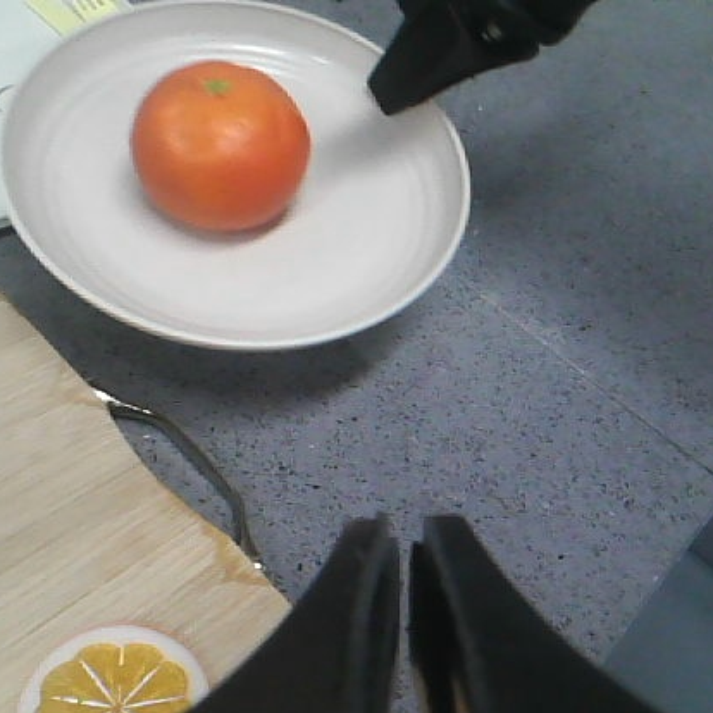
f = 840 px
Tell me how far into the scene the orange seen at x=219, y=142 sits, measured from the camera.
Roughly 34.0 cm

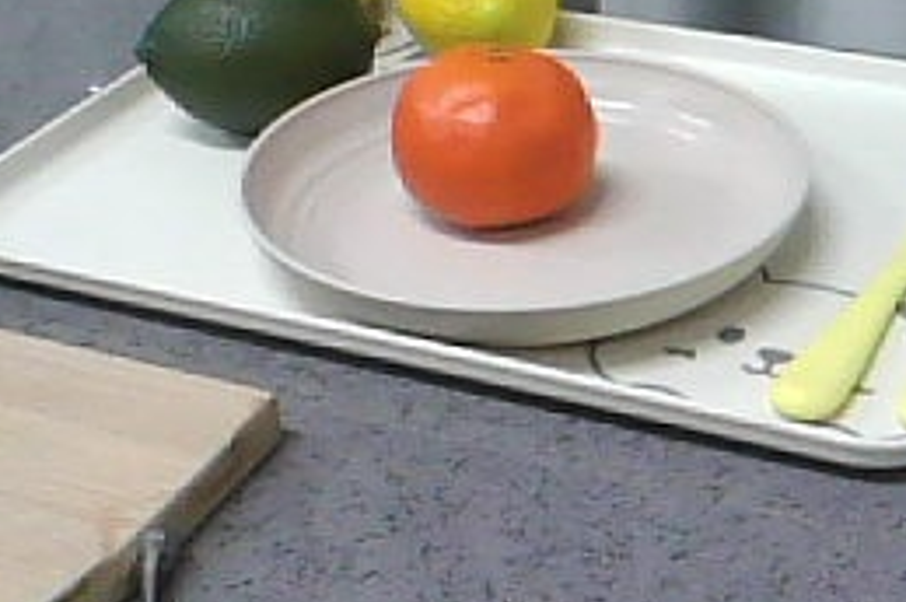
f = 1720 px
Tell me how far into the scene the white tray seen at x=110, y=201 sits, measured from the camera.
Roughly 63.8 cm

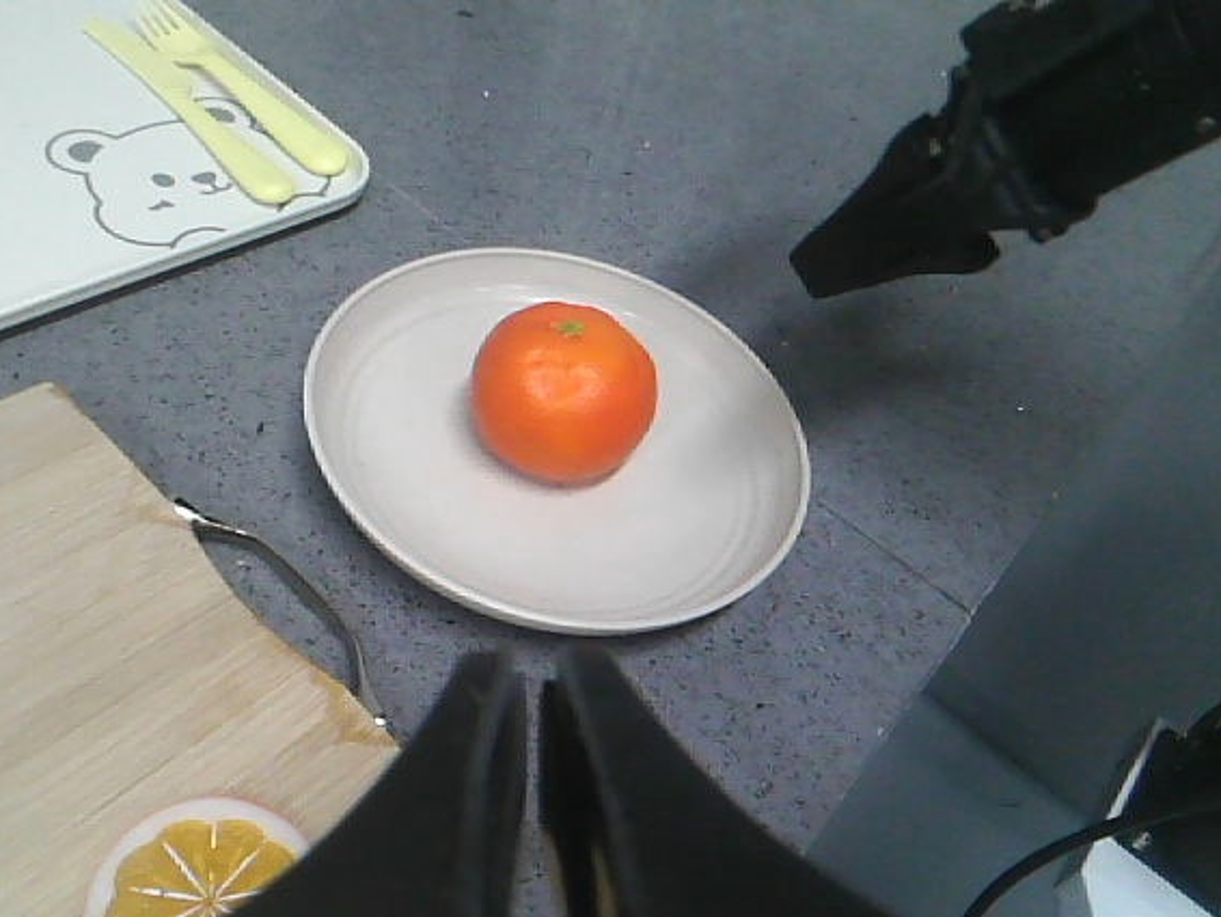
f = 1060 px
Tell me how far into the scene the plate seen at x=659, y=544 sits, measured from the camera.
Roughly 41.2 cm

